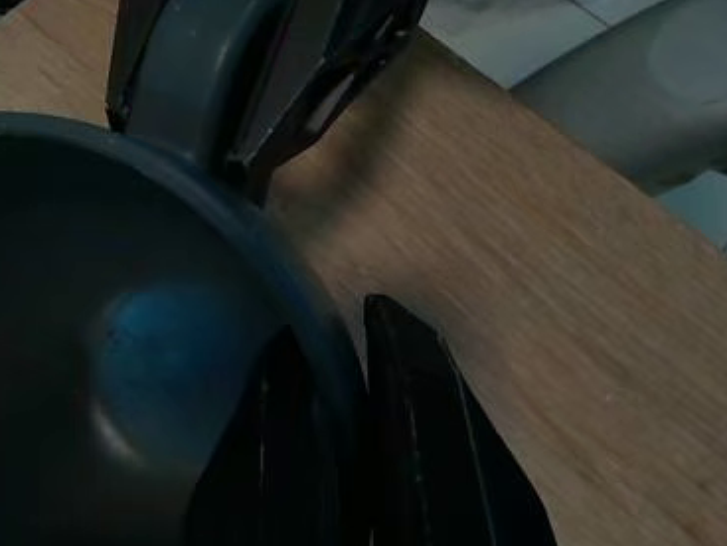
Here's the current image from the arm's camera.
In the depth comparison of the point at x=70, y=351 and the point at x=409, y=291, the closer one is the point at x=70, y=351.
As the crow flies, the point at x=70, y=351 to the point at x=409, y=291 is 128 millimeters.
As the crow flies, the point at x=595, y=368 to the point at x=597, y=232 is 43 millimeters.
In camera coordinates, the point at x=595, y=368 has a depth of 242 millimeters.
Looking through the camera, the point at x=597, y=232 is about 257 millimeters away.
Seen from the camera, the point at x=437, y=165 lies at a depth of 256 millimeters.
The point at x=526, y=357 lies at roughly 240 millimeters from the camera.
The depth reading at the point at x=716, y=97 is 405 millimeters.
